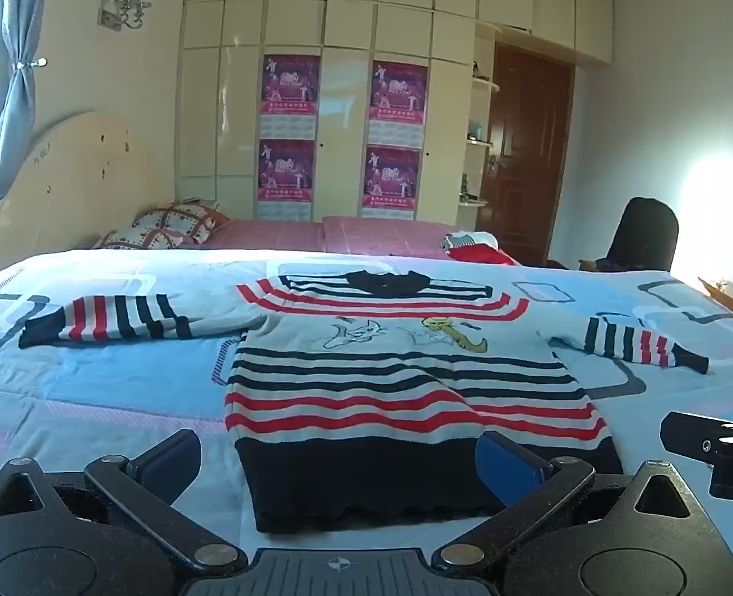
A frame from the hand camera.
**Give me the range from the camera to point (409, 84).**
The camera is separated from point (409, 84) by 2.74 m.

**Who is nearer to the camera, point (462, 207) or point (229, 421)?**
Comparing how far point (462, 207) and point (229, 421) are from the camera, the nearer is point (229, 421).

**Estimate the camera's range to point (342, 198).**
The estimated depth of point (342, 198) from the camera is 3.03 m.

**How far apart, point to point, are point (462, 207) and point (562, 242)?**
The distance of point (462, 207) from point (562, 242) is about 1.15 m.

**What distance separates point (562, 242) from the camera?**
Point (562, 242) lies at roughly 3.80 m from the camera.

